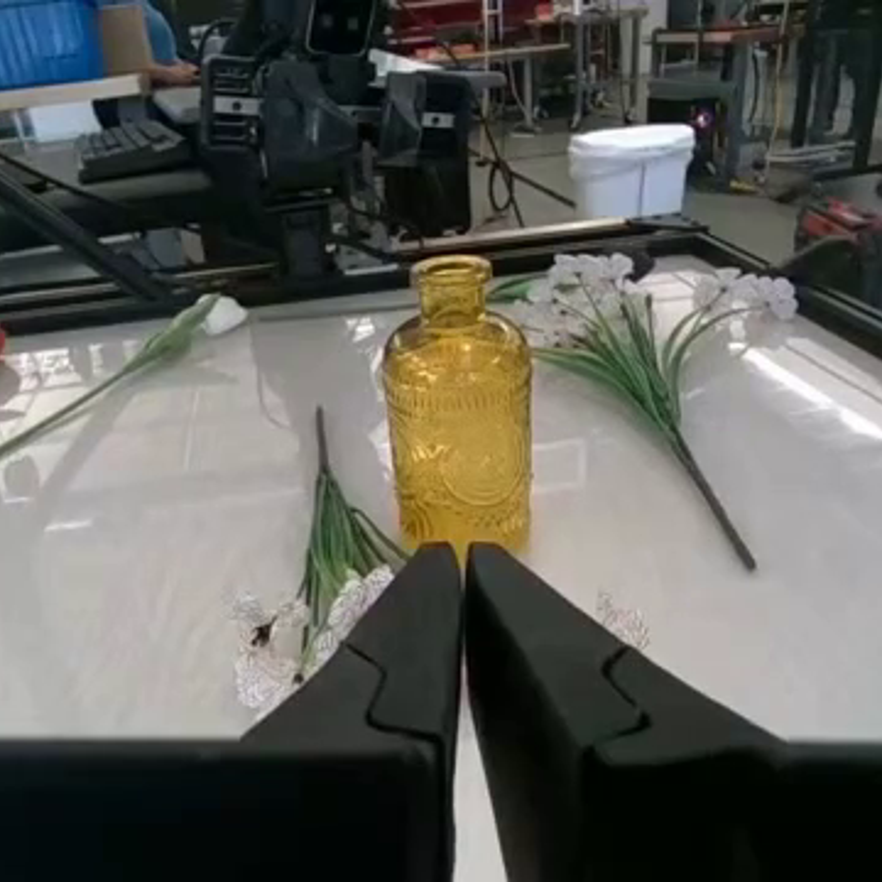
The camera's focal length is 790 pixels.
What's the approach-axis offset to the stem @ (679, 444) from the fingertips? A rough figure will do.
296 mm.
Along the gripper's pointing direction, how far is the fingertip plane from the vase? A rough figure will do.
220 mm.
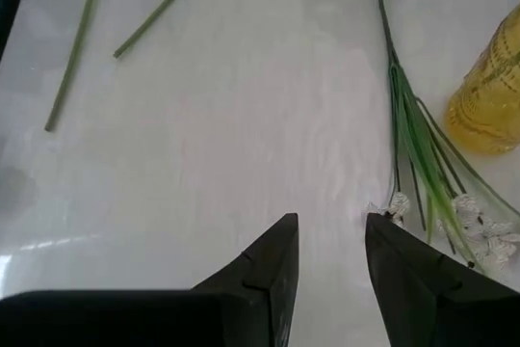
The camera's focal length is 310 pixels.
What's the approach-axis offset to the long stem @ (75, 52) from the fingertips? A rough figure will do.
222 mm.
